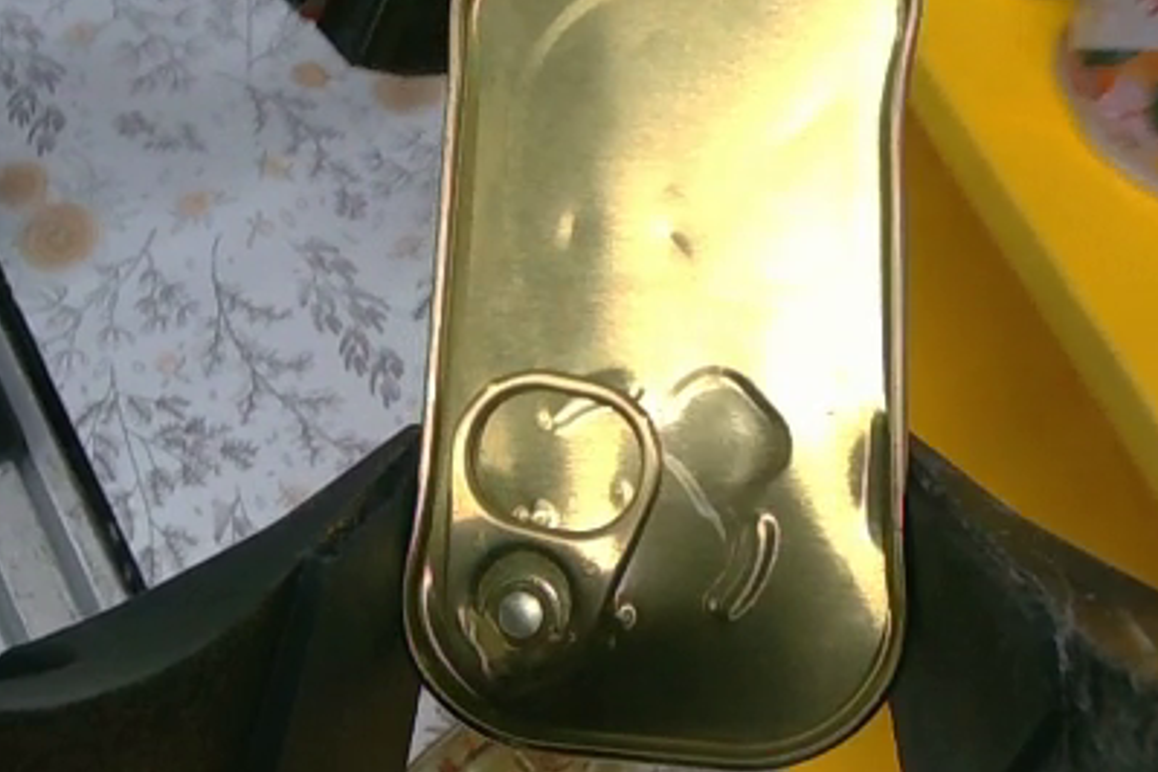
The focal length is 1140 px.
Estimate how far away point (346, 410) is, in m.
0.558
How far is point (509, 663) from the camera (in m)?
0.117
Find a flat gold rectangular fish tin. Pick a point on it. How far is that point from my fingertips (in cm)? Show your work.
Where the fingertips would meet: at (655, 440), depth: about 14.9 cm
Flat gold rectangular fish tin: at (666, 314), depth: about 12.5 cm
Forward = object depth - fingertip depth = 12.5 - 14.9 = -2.4 cm
Right of the fingertips: about 0.1 cm
Down from the fingertips: about -1.7 cm
Distance = sqrt(forward^2 + right^2 + down^2) = sqrt((-2.4)^2 + 0.1^2 + (-1.7)^2) = 2.9 cm
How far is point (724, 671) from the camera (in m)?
0.116
